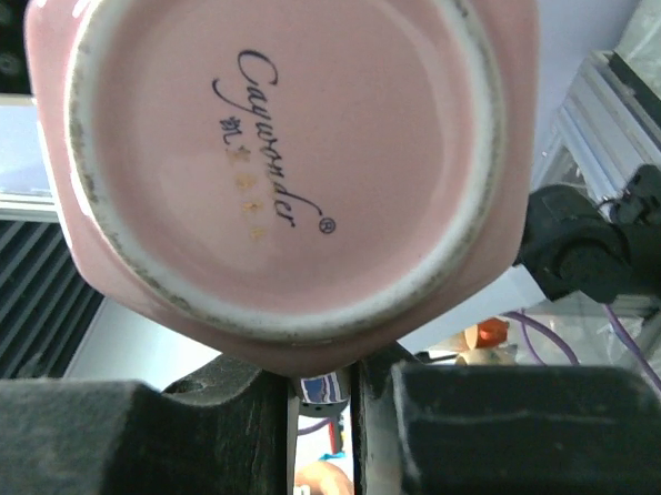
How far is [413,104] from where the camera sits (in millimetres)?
63

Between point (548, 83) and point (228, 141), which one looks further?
point (548, 83)

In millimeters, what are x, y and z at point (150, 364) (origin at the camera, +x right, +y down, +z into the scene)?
(-1211, 790, 2970)

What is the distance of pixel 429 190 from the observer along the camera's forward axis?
0.220 ft

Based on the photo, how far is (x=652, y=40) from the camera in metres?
0.416

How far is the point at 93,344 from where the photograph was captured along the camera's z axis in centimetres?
311.8

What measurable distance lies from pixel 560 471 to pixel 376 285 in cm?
4.2

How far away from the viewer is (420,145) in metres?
0.065

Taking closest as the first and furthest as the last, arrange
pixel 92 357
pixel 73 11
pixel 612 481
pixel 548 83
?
pixel 612 481 → pixel 73 11 → pixel 548 83 → pixel 92 357

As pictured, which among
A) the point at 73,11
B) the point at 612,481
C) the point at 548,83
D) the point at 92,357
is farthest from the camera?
the point at 92,357

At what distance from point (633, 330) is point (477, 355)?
257mm

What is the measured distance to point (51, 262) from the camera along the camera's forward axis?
2.965m

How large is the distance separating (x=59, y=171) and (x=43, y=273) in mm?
3396

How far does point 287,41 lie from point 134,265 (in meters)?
0.038

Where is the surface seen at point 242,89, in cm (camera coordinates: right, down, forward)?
(-1.2, -2.3, 6.3)

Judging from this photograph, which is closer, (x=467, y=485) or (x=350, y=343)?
(x=467, y=485)

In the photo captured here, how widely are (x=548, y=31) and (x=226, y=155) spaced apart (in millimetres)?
573

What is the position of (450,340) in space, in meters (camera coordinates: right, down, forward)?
(0.217, 0.168, 0.780)

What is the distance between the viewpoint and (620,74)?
1.515ft

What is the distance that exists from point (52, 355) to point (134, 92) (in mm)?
3463

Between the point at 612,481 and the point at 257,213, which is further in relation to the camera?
the point at 257,213

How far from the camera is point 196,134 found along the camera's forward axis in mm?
64

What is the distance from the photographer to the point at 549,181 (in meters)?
0.616
